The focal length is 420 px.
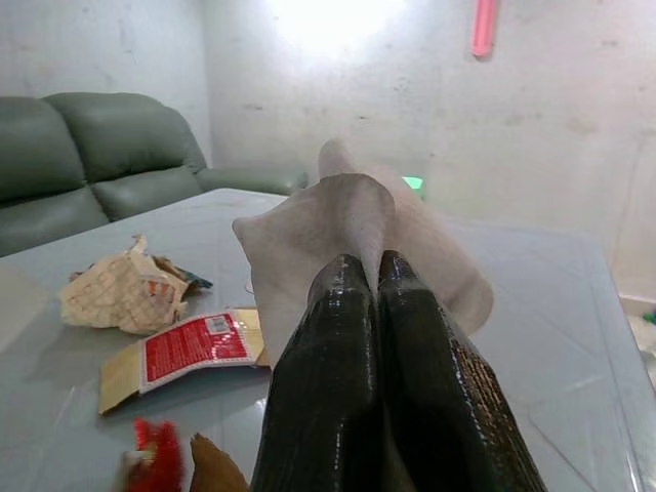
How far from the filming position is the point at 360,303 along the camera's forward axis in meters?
0.07

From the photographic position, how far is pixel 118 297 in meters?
0.39

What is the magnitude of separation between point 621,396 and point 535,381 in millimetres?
61

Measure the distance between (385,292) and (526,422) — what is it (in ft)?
0.93

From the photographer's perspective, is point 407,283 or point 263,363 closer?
point 407,283

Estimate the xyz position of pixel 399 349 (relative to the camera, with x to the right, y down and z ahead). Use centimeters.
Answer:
(1.1, 1.7, 6.3)

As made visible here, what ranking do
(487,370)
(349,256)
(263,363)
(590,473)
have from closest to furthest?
(487,370) < (349,256) < (590,473) < (263,363)

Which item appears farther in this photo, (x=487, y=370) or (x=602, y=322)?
(x=602, y=322)

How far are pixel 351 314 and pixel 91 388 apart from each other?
0.33 m

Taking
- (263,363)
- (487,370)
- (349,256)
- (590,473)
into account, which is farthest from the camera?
(263,363)

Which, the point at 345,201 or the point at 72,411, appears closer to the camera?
the point at 345,201

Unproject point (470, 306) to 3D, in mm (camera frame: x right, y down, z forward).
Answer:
(45, 21, 130)

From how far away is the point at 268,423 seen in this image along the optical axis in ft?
0.20

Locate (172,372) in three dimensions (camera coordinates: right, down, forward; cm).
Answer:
(-11.5, 10.0, 31.3)

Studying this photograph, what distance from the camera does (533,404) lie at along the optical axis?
1.025ft

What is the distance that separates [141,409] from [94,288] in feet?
0.47

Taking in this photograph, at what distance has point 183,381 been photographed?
0.33 meters

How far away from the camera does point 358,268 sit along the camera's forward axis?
85mm

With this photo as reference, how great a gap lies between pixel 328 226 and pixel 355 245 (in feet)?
0.07

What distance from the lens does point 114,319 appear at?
38.8 cm

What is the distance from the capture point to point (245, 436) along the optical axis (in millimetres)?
279

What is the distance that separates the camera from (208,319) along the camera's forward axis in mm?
383

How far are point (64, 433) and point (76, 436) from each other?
0.035ft
